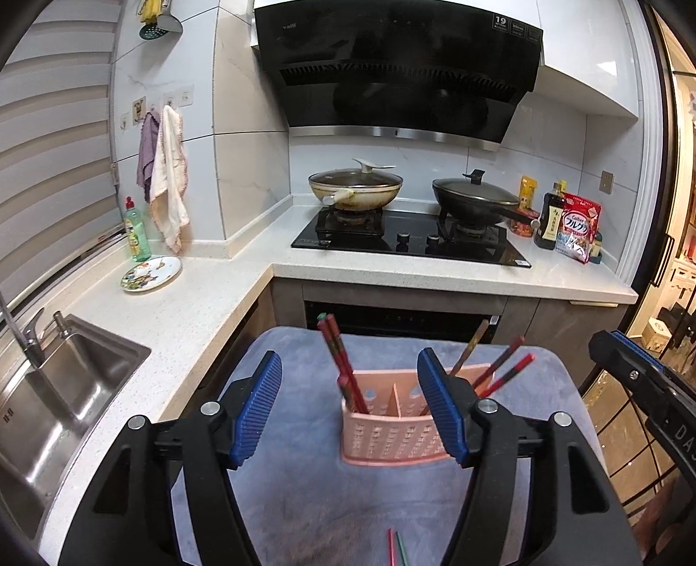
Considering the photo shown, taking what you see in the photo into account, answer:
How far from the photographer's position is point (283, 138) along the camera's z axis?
102.7 centimetres

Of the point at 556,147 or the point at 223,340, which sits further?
the point at 556,147

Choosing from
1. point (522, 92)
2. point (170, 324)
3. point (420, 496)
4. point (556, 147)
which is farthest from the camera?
point (556, 147)

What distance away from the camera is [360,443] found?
11.39 inches

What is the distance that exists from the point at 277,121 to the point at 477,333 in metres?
1.05

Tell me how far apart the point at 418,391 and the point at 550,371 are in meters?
0.37

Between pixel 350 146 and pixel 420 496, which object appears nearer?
pixel 420 496

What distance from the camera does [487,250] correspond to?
2.662ft

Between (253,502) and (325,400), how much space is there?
0.21 metres

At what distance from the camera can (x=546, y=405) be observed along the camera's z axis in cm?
37.7

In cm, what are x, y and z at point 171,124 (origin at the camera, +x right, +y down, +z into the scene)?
(-48.0, -42.9, 53.0)

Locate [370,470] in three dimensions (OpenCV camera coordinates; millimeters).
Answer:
(31, 262, 314)

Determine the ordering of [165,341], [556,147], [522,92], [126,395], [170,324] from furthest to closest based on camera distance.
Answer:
1. [556,147]
2. [522,92]
3. [170,324]
4. [165,341]
5. [126,395]

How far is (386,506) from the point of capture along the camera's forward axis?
26.5 cm

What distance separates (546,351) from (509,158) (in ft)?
2.96

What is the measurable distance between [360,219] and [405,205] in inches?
12.73

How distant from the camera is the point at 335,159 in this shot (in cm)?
111.1

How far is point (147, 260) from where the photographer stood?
70.8 cm

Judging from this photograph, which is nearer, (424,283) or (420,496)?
(420,496)

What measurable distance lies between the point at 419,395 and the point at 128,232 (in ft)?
3.10

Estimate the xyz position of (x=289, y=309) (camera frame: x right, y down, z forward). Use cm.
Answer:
(-17.5, 7.9, 80.9)

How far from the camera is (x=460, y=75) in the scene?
64.6 cm

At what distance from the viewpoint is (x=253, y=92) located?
27.33 inches
